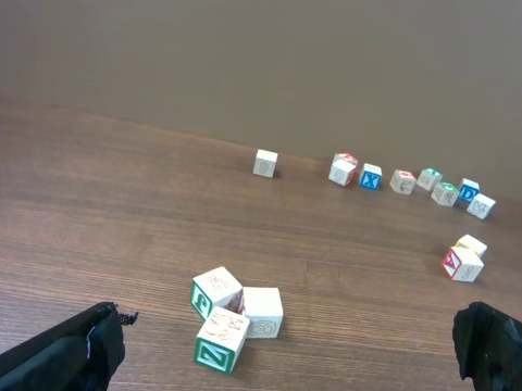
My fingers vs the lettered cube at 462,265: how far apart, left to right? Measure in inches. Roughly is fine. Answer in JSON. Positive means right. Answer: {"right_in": 8}
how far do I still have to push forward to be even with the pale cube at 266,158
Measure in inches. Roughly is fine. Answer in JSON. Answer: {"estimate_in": 17}
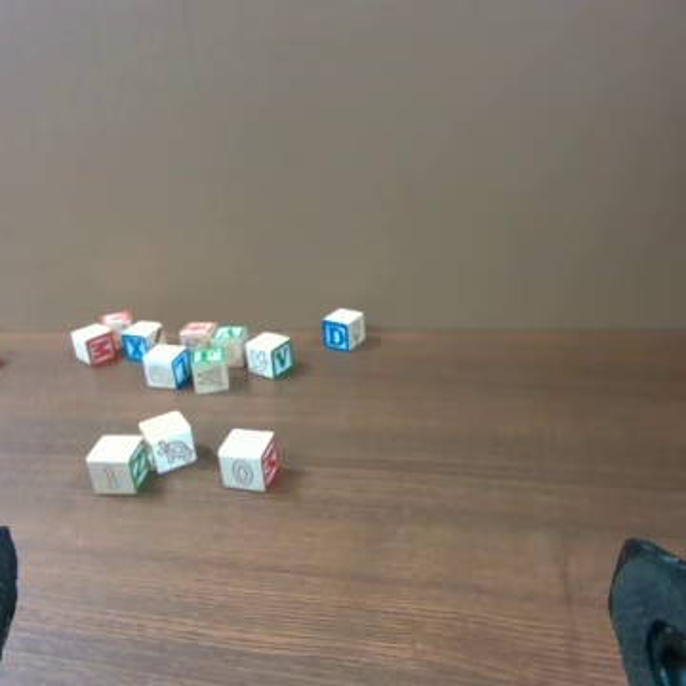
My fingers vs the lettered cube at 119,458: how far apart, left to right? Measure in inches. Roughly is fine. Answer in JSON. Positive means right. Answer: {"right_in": -5}
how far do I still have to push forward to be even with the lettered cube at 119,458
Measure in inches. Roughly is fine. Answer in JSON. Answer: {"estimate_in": 11}
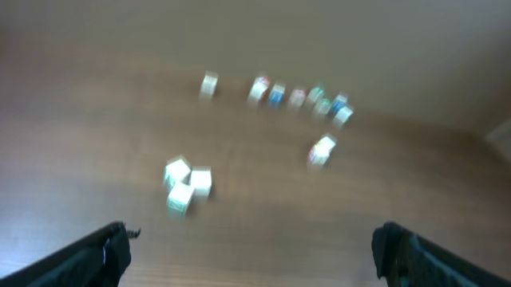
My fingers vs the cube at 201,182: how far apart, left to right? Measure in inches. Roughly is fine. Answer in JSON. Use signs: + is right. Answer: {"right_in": -3}
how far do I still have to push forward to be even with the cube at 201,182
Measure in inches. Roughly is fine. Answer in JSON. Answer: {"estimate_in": 11}
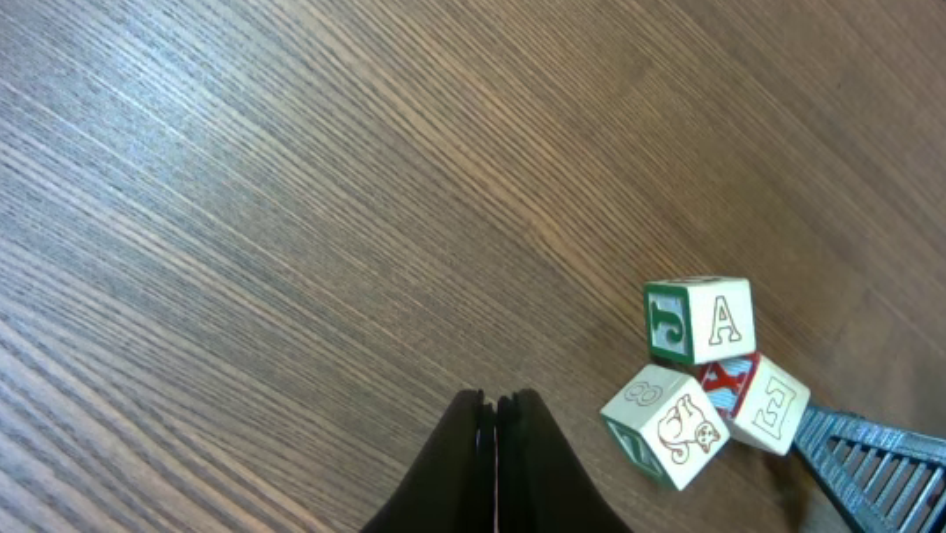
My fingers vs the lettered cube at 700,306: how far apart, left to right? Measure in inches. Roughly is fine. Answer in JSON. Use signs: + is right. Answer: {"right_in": 3}
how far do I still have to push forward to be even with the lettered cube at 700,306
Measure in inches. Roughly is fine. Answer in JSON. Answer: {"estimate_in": 4}
